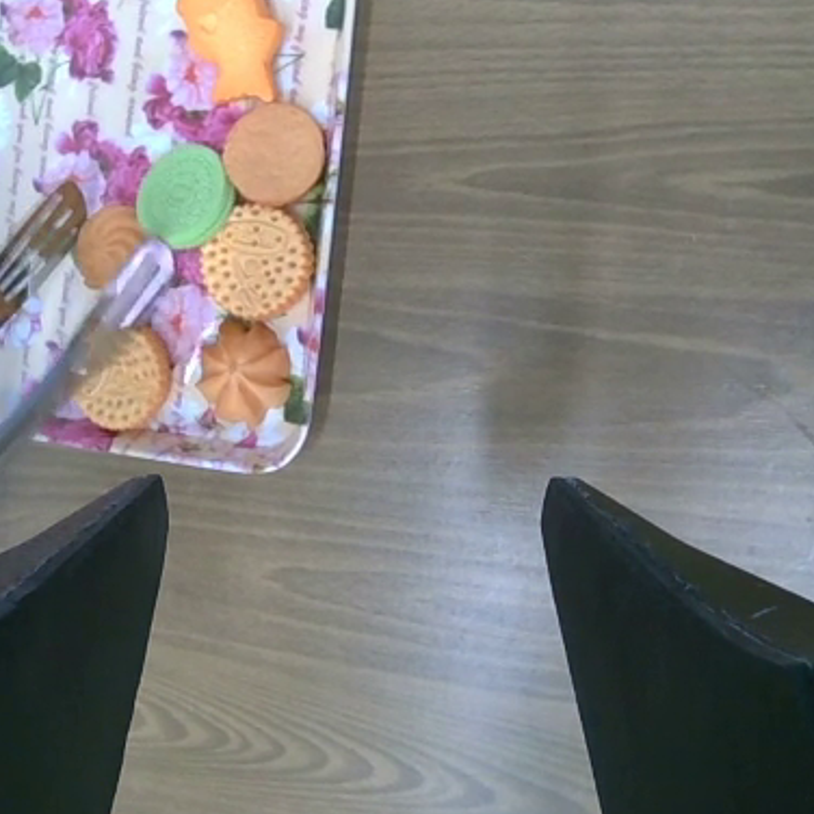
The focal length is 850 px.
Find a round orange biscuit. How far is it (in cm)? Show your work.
Location: (109, 239)
Edges: (81, 269), (135, 215)
Size in pixels = √((135 - 81)² + (269 - 215)²) = 76 px
Real size ≈ 3.4 cm
Depth = focal length × real size / size in pixels = 850 × 3.4 / 76 = 38.0 cm
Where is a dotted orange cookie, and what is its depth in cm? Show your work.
Location: (258, 265)
Edges: (223, 308), (295, 222)
Size in pixels = √((295 - 223)² + (308 - 222)²) = 112 px
Real size ≈ 4.6 cm
Depth = focal length × real size / size in pixels = 850 × 4.6 / 112 = 34.9 cm
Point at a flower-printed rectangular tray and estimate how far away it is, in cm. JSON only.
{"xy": [55, 74], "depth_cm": 38.1}
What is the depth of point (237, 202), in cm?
34.7
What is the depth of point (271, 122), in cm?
33.8
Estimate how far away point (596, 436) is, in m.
0.319
